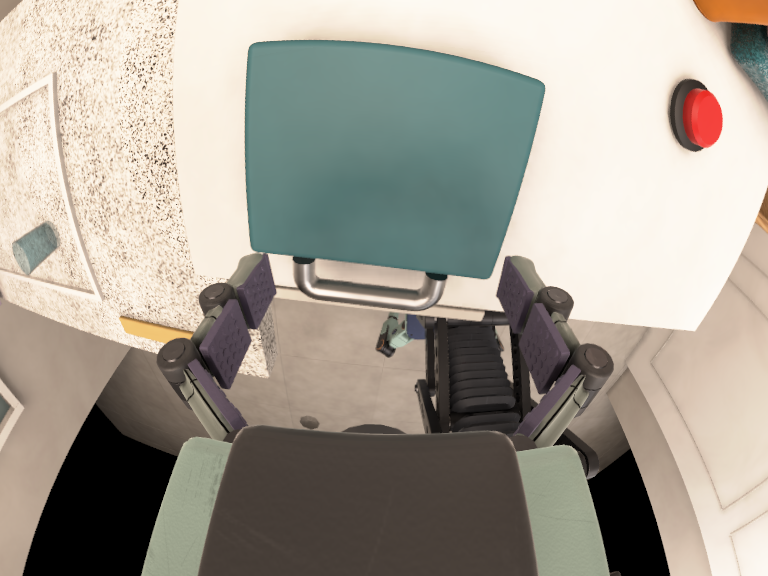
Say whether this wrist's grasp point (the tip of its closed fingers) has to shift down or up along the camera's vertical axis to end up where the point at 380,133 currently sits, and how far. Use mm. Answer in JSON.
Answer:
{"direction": "up", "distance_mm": 72}

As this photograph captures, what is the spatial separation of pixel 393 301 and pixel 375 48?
0.157 m

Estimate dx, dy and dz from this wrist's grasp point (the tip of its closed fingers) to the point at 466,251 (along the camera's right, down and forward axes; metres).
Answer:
(0.049, -0.015, 0.044)

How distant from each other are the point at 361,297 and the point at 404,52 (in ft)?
0.503

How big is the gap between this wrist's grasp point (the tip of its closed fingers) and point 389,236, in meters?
0.046

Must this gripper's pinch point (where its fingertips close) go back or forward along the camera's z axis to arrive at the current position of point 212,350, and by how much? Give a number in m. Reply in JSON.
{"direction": "back", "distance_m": 0.052}

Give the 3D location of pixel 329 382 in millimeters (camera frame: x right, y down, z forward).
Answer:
(-311, 539, 1699)

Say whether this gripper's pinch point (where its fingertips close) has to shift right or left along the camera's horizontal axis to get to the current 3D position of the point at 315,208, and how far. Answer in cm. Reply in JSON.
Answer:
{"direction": "left", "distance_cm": 4.0}

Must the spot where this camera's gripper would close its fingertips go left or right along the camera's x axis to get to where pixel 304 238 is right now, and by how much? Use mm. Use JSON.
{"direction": "left", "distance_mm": 49}

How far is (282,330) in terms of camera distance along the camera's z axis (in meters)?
1.472

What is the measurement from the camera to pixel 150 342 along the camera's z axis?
0.462 metres

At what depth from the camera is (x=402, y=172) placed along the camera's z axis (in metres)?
0.157

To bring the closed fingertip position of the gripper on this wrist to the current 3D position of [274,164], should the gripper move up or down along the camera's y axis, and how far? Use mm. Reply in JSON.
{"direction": "up", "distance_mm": 61}

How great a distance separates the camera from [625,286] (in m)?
0.257

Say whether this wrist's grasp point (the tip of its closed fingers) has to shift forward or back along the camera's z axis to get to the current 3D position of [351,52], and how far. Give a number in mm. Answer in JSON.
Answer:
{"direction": "back", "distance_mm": 19}

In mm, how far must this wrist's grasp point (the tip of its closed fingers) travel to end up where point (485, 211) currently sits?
74

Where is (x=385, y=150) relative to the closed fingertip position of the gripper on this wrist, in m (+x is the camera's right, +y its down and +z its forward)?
(0.000, -0.064, 0.011)

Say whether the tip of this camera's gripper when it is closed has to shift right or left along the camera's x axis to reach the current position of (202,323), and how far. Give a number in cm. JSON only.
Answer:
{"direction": "left", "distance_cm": 6.5}

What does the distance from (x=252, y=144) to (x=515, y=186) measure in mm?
148

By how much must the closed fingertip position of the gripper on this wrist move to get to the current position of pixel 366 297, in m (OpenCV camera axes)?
(-0.013, 0.013, 0.072)
